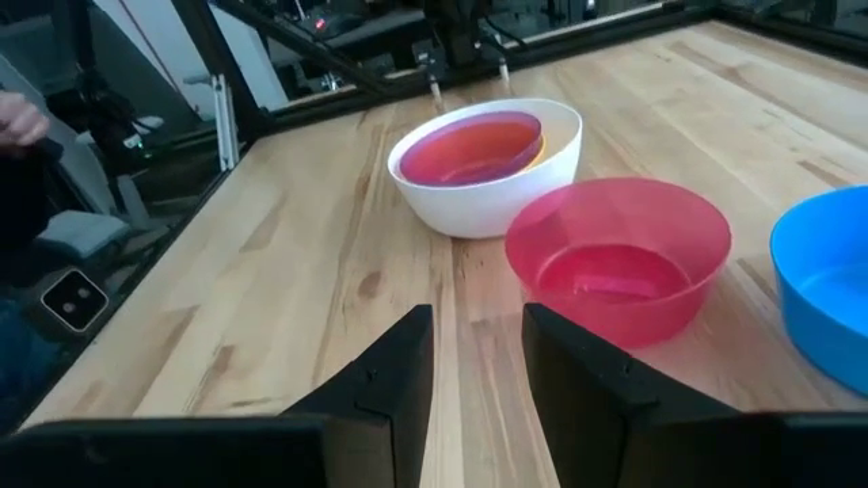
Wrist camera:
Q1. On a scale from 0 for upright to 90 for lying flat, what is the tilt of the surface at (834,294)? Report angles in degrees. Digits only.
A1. 87

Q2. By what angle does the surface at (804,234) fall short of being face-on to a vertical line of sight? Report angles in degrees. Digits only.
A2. 74

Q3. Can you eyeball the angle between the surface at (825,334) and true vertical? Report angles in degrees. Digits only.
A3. 12

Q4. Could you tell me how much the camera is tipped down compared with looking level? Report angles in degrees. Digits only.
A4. 34

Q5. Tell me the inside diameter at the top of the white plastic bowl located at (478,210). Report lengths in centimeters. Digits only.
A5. 14.5

